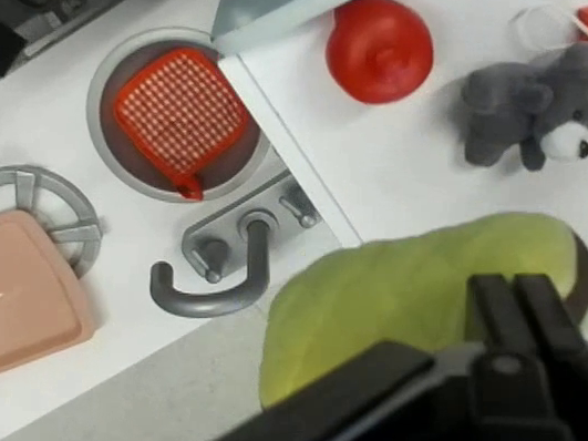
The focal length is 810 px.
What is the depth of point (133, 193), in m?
0.750
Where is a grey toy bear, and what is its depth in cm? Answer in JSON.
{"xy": [536, 106], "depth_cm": 31.8}
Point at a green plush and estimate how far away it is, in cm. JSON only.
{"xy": [379, 293], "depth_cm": 17.8}
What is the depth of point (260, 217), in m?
0.763
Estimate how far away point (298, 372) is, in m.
0.171
